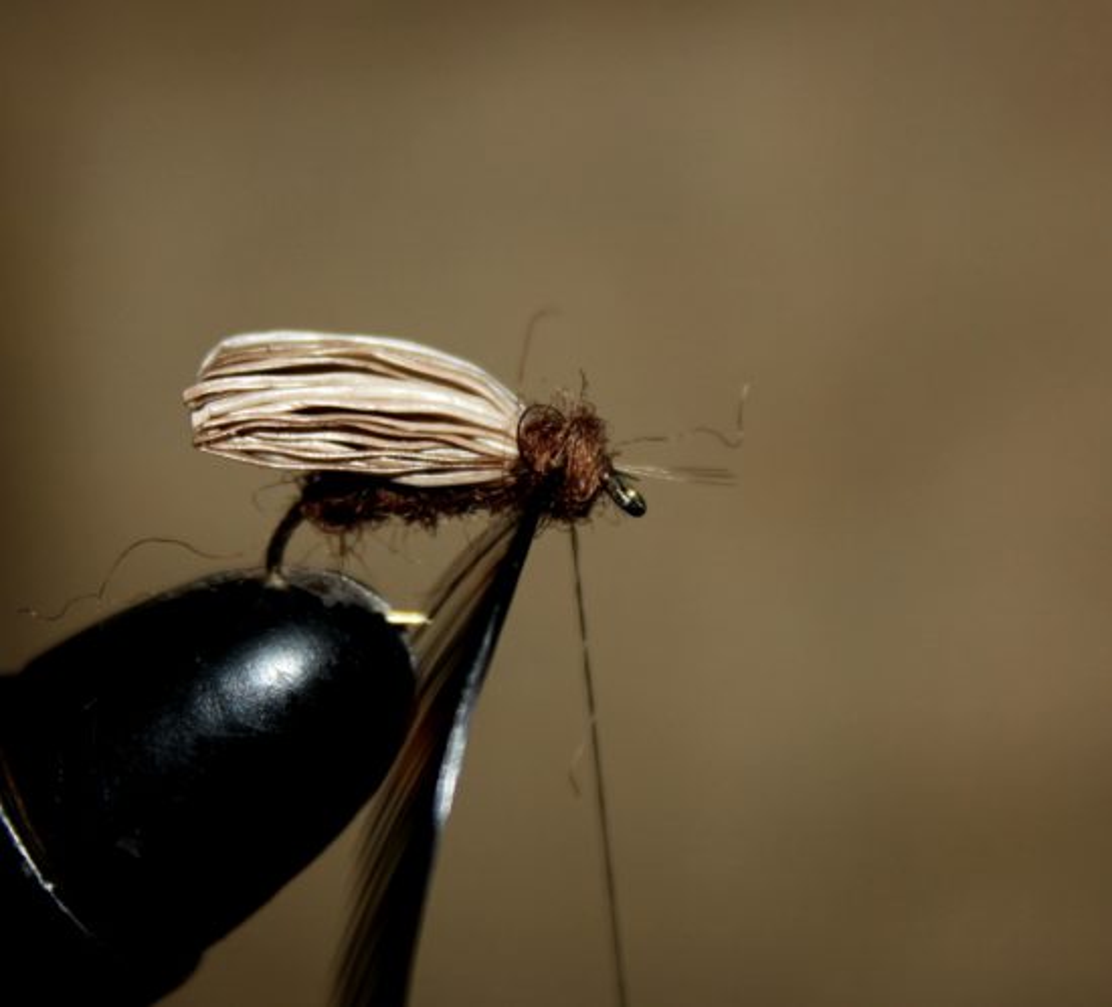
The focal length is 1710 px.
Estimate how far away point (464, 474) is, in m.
0.05
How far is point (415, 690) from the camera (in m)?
0.05
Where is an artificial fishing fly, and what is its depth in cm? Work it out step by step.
Pixel: (397, 433)
Opposite edges: (187, 393), (647, 470)
Apparent span = sqrt((647 - 187)^2 + (470 - 393)^2) = 466 px
Real span: about 1.5 cm
Distance from the camera = focal length * real span / apparent span = 1710 * 1.5 / 466 = 5.5 cm
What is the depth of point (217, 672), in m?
0.05
